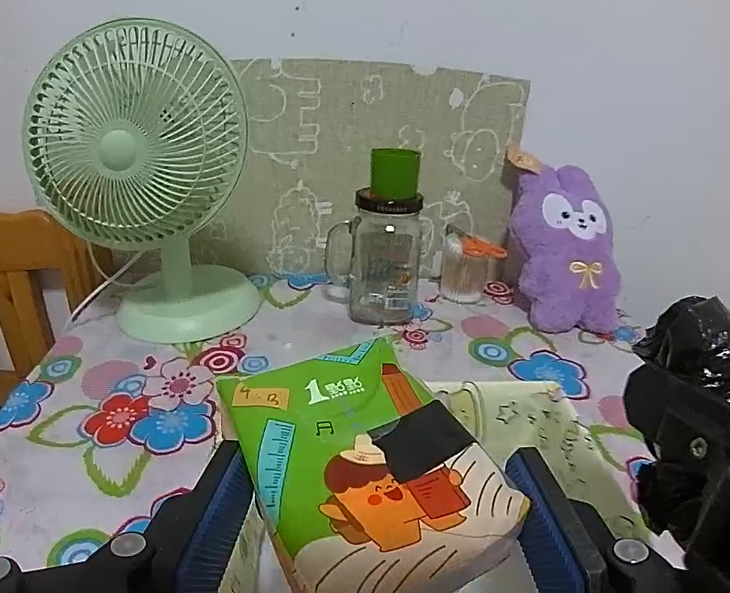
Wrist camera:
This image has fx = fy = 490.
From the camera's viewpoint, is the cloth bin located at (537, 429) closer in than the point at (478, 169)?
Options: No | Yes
Yes

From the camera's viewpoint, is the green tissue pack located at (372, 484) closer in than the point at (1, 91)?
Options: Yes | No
Yes

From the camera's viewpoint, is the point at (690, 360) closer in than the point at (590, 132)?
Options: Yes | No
Yes

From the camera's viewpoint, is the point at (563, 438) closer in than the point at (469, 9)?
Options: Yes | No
Yes

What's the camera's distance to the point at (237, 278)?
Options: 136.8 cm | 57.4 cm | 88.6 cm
57.4 cm

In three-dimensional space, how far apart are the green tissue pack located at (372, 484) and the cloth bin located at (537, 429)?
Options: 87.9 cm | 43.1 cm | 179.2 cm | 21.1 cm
21.1 cm

